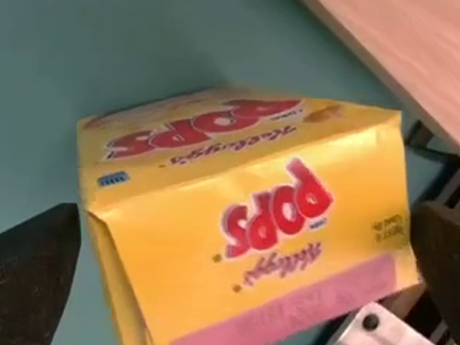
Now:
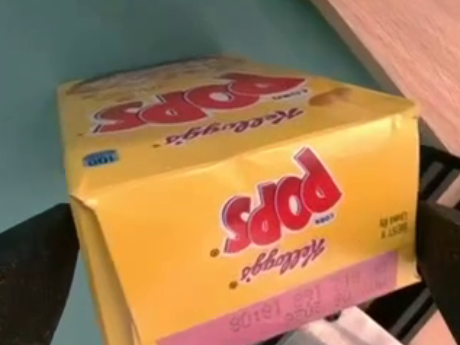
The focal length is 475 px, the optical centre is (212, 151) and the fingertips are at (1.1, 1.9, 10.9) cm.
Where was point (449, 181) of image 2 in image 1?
out of view
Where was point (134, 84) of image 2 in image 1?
[144, 116]
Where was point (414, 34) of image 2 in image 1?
[430, 51]
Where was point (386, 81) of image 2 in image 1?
[407, 98]
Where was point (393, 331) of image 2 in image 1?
[433, 338]
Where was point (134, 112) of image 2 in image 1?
[144, 139]
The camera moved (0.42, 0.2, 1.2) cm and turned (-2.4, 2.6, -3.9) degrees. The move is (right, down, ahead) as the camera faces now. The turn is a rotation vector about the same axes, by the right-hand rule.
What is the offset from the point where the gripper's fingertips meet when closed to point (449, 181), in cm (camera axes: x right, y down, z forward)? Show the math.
In image 1: out of view, so can't triangulate
Estimated depth ≈ 25.6 cm
Right of the camera = (x - centre x) · depth / focal length = (449 - 212) · 25.6 / 475 = 12.8 cm
Down from the camera = (y - centre y) · depth / focal length = (181 - 151) · 25.6 / 475 = 1.6 cm
Offset = (right, down, depth) - fingertips = (12.8, 1.6, 25.6) - (1.1, 1.9, 10.9) = (11.7, -0.3, 14.7) cm
Between the fingers? no
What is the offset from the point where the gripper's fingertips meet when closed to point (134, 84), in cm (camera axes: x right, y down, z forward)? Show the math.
In image 1: (144, 116)
Lens distortion: small
With the camera's turn undone = (144, 116) rotated by (2.4, -2.6, 3.9) degrees = (125, 90)
Disparity in x = 125 - 134 = -9 px, too small to triangulate
Estimated depth ≈ 17.4 cm
Right of the camera = (x - centre x) · depth / focal length = (134 - 212) · 17.4 / 475 = -2.9 cm
Down from the camera = (y - centre y) · depth / focal length = (84 - 151) · 17.4 / 475 = -2.5 cm
Offset = (right, down, depth) - fingertips = (-2.9, -2.5, 17.4) - (1.1, 1.9, 10.9) = (-4.0, -4.4, 6.5) cm
Between the fingers? no
